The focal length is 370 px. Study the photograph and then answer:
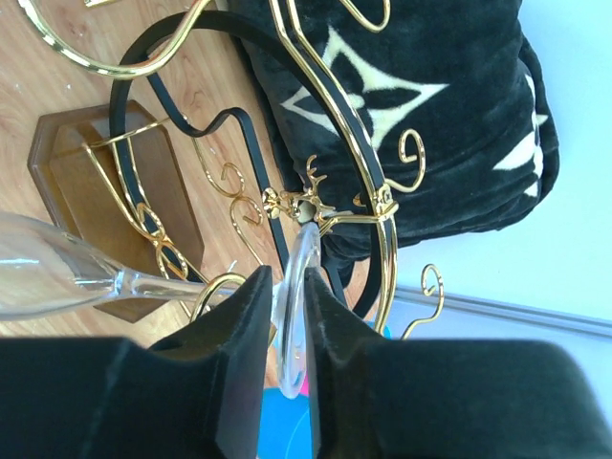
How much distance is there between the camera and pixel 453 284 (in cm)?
86.4

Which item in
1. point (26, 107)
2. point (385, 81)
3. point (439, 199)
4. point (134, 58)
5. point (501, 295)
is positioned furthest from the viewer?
point (501, 295)

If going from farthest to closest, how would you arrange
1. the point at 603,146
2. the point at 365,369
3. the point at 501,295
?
the point at 501,295, the point at 603,146, the point at 365,369

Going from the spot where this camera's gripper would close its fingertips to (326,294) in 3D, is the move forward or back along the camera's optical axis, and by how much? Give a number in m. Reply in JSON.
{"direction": "back", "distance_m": 0.038}

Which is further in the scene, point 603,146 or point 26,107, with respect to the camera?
point 603,146

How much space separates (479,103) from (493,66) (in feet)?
0.136

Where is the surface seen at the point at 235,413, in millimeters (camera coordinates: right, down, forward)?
(-12, 34, 68)

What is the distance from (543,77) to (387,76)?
31.5 cm

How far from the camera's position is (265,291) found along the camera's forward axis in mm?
119

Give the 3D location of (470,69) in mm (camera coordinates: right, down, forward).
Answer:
(173, -163, 380)

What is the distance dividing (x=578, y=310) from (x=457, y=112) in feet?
1.913

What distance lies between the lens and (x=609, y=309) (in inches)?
27.35

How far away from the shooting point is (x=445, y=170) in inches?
17.00

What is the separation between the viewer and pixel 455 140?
0.413m

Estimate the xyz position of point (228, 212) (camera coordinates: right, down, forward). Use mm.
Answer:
(-100, -19, 497)

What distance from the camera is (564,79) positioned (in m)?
0.526

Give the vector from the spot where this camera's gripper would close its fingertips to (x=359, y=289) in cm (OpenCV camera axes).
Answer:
(12.6, 11.3, 64.5)

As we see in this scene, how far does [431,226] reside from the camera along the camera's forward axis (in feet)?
1.599

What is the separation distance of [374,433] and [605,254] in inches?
31.70

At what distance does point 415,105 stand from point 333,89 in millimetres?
227

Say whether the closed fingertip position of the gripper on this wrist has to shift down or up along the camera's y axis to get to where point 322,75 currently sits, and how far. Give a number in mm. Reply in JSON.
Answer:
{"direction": "up", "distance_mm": 99}

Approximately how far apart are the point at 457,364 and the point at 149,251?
412mm

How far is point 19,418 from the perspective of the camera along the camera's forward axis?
1.15 inches

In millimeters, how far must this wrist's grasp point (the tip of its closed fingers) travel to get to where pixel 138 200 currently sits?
289

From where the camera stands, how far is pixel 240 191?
0.488 metres

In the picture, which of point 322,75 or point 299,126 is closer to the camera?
point 322,75

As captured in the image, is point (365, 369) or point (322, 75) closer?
point (365, 369)
